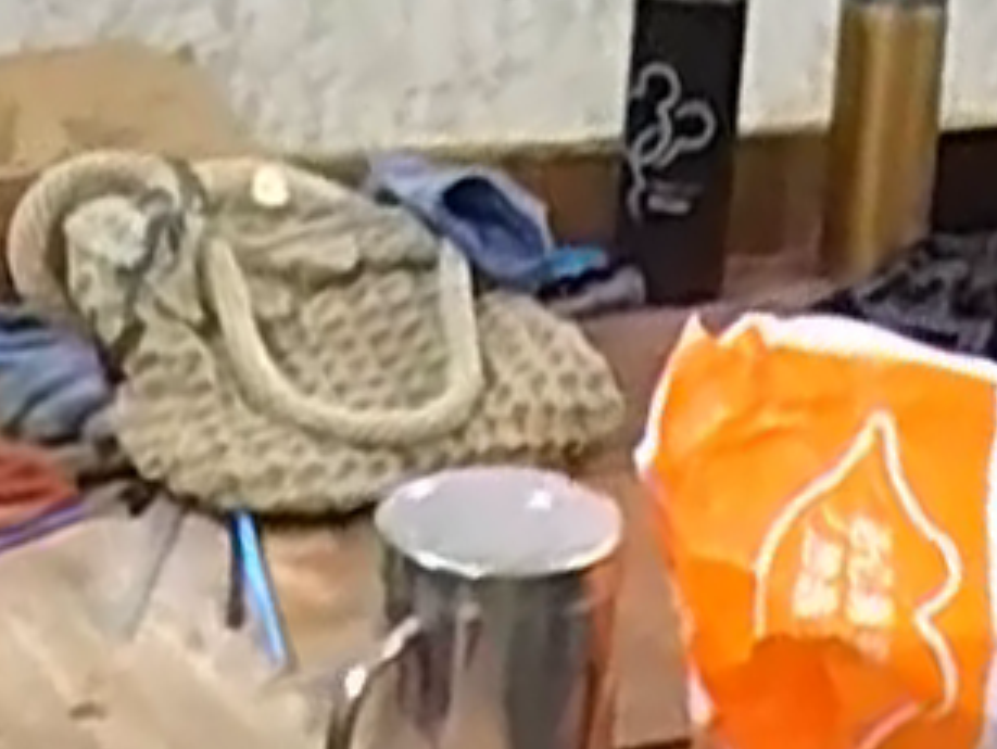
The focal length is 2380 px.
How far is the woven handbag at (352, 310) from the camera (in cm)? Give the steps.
Edge pixels: (30, 306), (573, 322)
True size ~ 25.0 cm
Apparent size = sqrt((573 - 30)**2 + (322 - 306)**2) = 543 px
Distance = focal length * true size / apparent size = 2380 * 25.0 / 543 = 109.6 cm
